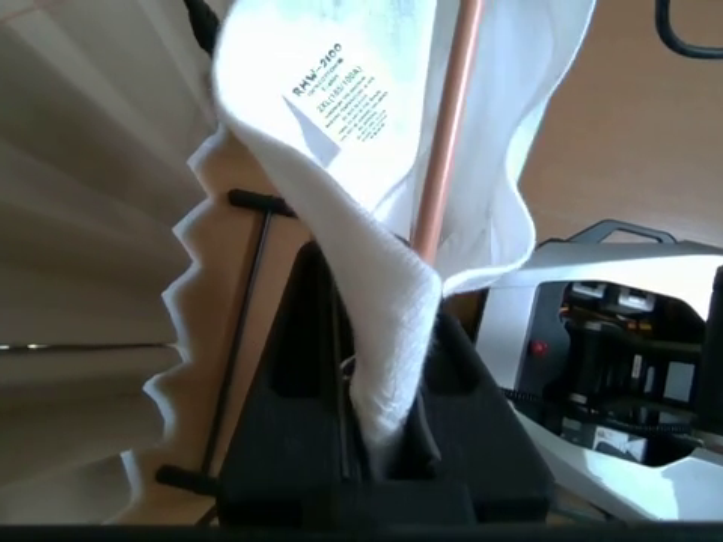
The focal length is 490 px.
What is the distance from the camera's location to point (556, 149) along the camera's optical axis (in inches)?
52.73

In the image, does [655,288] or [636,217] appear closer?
[655,288]

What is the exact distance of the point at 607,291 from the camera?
1.10 metres

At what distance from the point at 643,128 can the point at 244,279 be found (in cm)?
111.7

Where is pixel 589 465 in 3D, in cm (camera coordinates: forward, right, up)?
(97.2, 43.3, -37.3)

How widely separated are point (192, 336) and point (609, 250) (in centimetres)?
101.9

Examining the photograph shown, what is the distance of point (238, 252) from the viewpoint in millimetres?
1323

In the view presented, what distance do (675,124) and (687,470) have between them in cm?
85.6

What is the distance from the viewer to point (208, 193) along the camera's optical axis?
1348 millimetres

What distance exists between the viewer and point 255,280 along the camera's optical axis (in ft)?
4.28

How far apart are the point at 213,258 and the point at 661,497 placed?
1.14 metres

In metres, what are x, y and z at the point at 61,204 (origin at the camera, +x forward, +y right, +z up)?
(0.771, -0.498, 0.112)

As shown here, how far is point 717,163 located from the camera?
51.53 inches

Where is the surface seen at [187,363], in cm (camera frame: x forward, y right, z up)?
(128.3, -46.8, -24.9)

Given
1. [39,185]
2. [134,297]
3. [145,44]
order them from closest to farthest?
[39,185]
[145,44]
[134,297]

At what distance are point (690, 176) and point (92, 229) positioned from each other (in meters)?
1.40

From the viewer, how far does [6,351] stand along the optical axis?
0.68 m

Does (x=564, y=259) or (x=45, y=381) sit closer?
(x=45, y=381)

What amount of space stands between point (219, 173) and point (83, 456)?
794 millimetres

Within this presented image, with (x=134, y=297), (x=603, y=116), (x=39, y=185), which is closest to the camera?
(x=39, y=185)

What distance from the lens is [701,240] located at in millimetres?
1284

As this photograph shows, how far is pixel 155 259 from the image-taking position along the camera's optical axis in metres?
1.12

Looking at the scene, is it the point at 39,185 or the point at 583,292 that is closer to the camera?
the point at 39,185
